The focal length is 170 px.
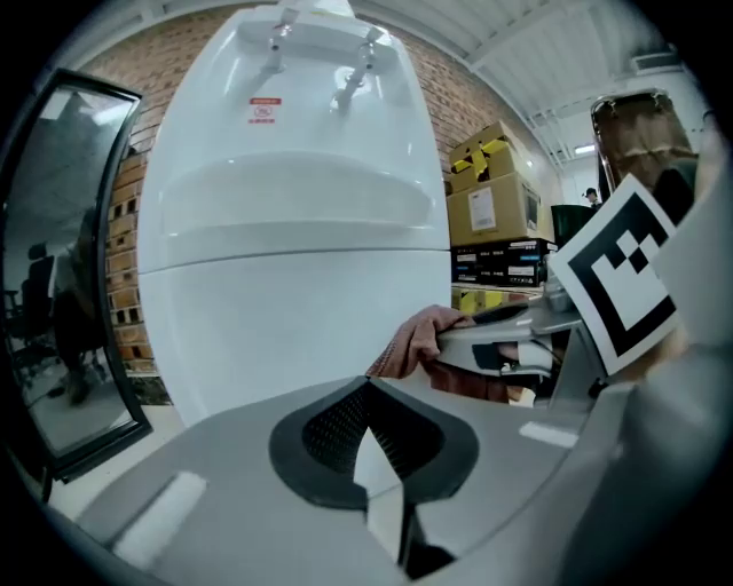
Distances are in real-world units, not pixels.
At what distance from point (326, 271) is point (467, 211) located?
715 mm

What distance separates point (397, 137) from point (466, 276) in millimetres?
670

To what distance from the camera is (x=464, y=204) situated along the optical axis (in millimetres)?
601

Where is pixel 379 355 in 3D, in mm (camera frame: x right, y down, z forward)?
(14, 59, 154)

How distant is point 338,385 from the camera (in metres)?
0.092

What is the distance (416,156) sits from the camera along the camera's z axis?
17.0cm

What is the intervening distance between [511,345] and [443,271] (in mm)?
113

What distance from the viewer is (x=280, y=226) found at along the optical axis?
0.355ft

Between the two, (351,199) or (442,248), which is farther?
(442,248)

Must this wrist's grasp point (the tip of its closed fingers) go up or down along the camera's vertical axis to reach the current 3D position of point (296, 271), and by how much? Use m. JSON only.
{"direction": "up", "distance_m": 0.068}

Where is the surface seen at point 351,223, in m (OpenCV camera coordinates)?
(-0.011, -0.054, 0.129)

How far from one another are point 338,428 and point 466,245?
0.769m

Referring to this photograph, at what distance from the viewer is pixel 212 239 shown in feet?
0.297

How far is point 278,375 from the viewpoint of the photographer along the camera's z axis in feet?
0.386

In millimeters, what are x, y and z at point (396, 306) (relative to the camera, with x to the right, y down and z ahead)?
(30, 13, 159)

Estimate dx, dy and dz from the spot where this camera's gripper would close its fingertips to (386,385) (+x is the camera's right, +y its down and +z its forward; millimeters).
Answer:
(5, 1, -18)

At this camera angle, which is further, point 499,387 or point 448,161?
point 448,161

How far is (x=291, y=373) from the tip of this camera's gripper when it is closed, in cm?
6.7

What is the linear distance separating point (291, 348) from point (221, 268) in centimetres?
7.5

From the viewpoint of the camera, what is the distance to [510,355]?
3.48 inches

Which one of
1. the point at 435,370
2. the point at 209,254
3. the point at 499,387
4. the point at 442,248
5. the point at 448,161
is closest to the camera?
the point at 209,254

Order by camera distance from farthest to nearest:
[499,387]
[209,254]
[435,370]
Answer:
[435,370] → [499,387] → [209,254]

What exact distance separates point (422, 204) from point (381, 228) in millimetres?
57

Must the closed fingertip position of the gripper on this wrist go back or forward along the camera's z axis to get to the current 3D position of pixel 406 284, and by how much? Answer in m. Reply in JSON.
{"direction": "forward", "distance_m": 0.051}

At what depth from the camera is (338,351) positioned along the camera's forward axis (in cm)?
13.7

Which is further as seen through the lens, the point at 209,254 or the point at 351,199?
the point at 351,199

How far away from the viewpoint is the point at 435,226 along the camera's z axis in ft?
0.569
